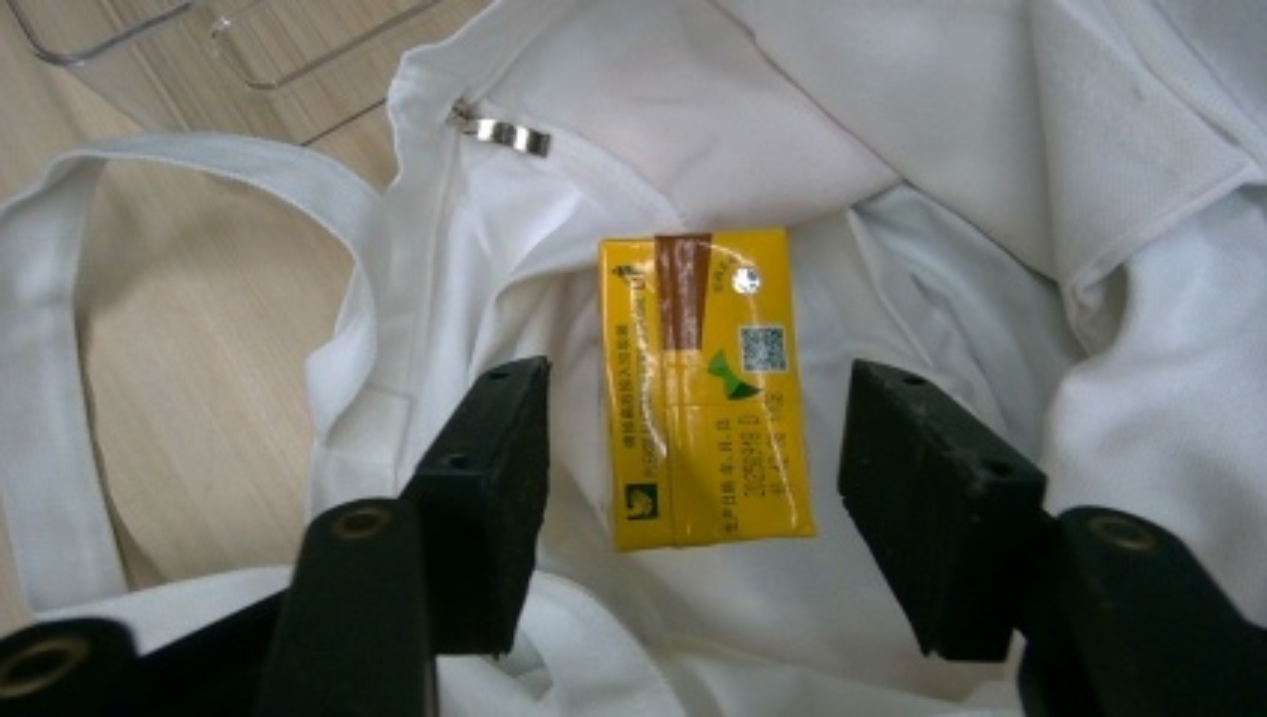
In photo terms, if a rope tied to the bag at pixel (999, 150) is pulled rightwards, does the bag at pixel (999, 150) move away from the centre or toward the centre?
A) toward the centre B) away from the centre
B
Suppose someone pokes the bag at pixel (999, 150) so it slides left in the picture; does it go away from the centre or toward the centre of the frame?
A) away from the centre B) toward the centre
B
